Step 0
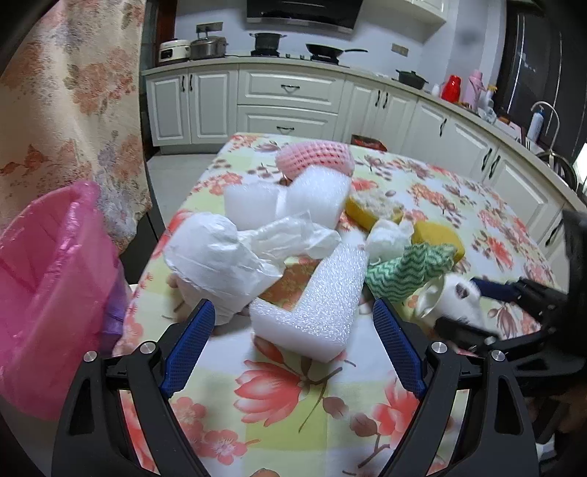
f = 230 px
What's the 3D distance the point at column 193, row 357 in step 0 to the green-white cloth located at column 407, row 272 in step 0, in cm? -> 15.1
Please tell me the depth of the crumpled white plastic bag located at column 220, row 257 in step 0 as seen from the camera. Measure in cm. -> 14.4
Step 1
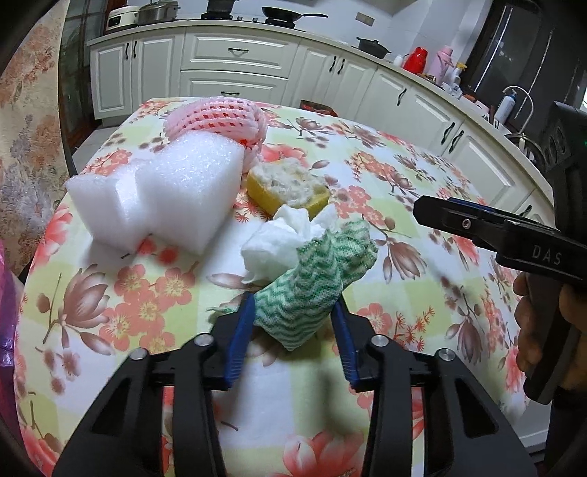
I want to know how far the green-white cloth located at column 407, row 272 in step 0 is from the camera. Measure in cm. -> 15.6
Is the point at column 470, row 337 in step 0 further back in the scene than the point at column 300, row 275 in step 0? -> no
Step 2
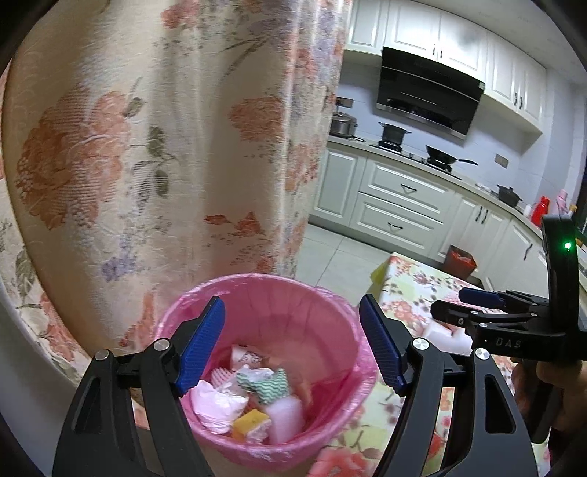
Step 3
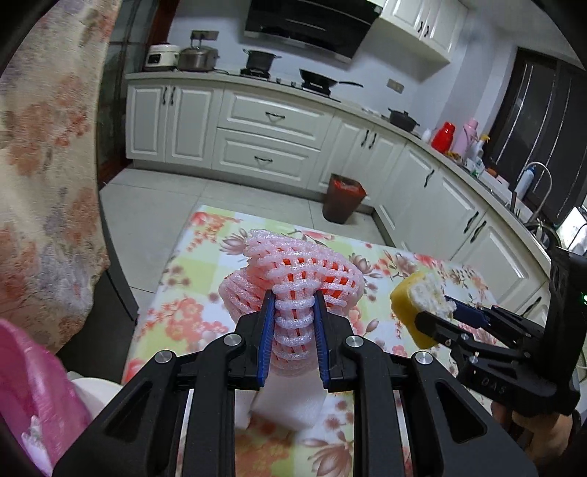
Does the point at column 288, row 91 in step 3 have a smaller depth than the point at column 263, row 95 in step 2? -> no
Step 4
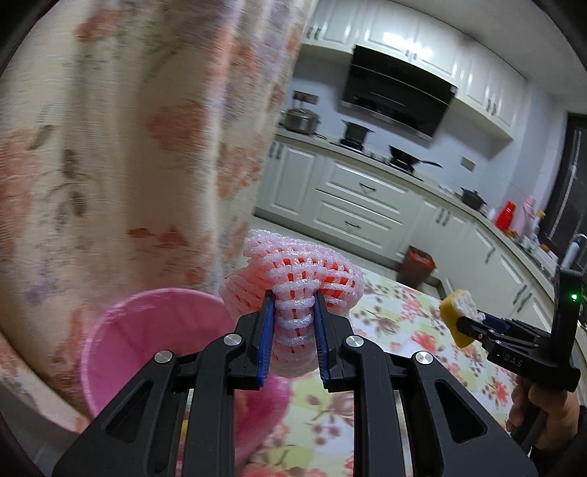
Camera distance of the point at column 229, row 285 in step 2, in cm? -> 29.6
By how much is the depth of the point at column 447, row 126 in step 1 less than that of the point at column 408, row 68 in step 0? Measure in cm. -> 70.1
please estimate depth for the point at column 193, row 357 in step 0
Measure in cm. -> 8.4
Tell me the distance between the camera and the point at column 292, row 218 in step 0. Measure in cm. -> 17.3
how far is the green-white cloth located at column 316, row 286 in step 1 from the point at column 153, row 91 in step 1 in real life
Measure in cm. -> 173.2
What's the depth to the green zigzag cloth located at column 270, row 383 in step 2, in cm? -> 26.5
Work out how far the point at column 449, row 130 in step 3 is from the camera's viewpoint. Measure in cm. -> 112.5
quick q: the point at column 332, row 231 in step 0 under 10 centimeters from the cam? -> no
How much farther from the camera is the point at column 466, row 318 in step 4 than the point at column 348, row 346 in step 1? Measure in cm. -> 11.3
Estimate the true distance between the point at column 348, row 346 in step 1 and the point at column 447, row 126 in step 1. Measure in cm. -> 112.7
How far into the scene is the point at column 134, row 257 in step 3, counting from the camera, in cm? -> 91.7
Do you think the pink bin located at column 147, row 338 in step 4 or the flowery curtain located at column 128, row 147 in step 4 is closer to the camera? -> flowery curtain
